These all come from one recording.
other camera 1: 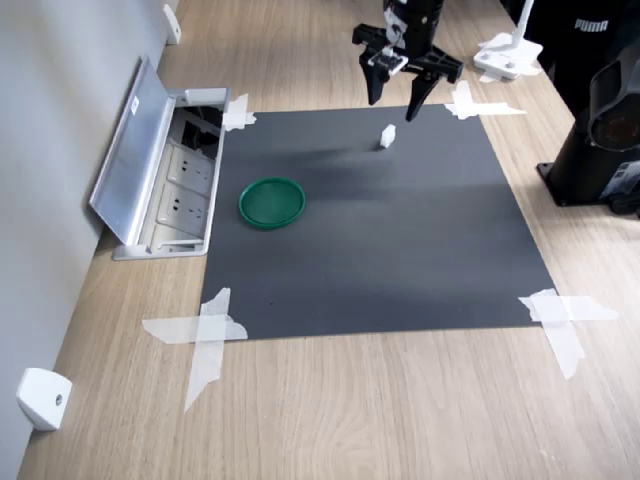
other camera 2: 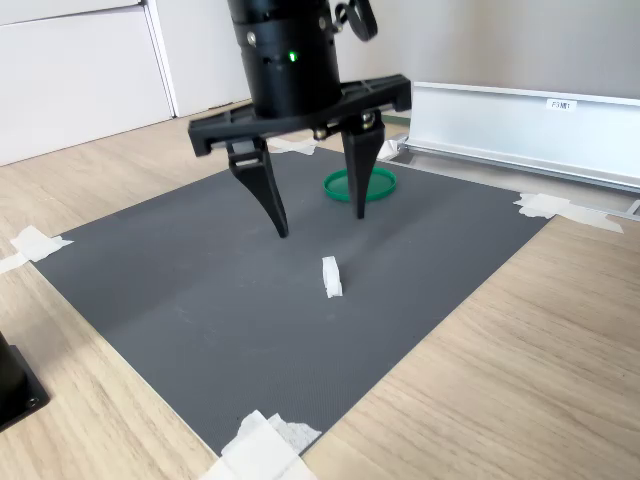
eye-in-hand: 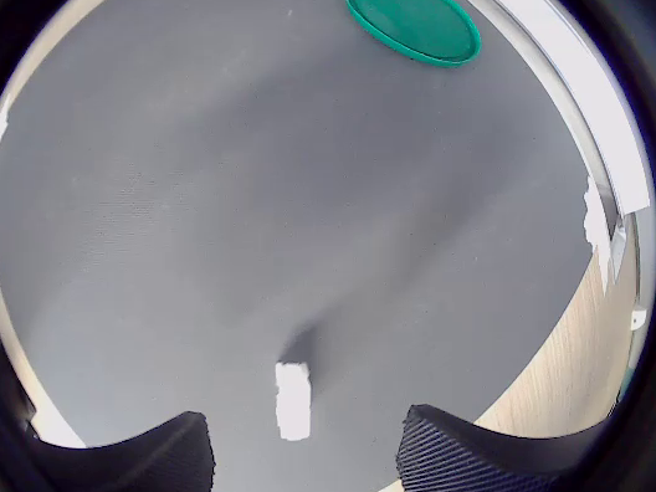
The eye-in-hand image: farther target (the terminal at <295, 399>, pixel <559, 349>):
Pixel <559, 349>.
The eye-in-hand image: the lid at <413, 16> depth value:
14.6 centimetres.
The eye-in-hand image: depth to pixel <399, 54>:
14.4 centimetres.
